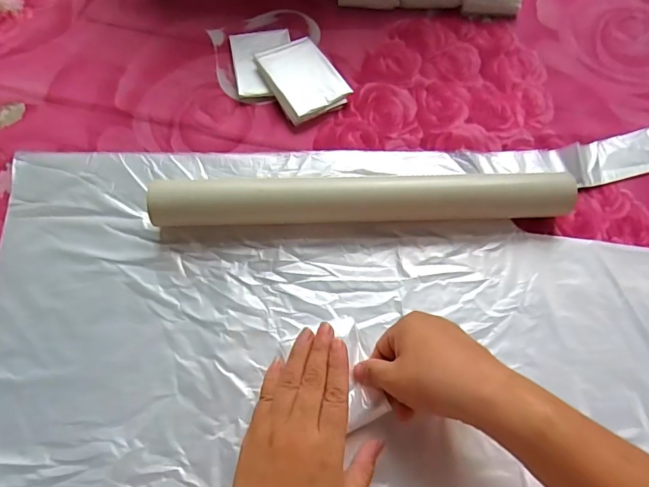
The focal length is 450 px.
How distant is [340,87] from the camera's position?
1.444 ft

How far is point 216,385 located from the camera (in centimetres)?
35.1

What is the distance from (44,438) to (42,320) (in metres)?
0.088

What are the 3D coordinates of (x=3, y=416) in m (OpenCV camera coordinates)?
(-0.241, 0.130, 0.338)

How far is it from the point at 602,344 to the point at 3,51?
623mm

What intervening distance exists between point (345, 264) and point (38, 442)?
0.887 feet

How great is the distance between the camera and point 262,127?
43.8 centimetres

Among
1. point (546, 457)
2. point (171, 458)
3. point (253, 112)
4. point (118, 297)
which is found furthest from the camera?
point (253, 112)

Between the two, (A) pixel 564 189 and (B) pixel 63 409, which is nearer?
(B) pixel 63 409

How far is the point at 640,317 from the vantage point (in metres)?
0.373

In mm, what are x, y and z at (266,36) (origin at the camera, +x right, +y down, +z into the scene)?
(-61, -217, 471)

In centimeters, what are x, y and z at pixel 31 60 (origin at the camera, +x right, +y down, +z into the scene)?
(-29.6, -18.4, 45.3)

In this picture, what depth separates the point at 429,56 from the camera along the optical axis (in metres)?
0.473

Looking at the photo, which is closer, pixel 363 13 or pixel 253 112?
pixel 253 112

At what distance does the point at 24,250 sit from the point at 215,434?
0.225 metres

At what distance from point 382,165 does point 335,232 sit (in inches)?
3.24

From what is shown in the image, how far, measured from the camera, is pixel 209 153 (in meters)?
0.426

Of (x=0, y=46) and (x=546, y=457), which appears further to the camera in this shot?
(x=0, y=46)

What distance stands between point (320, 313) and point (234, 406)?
9.9 cm

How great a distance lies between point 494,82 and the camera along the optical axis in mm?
463

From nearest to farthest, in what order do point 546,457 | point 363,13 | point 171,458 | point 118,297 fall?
point 546,457 < point 171,458 < point 118,297 < point 363,13

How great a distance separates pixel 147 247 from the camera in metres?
0.391

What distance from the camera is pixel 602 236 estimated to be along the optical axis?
1.327ft
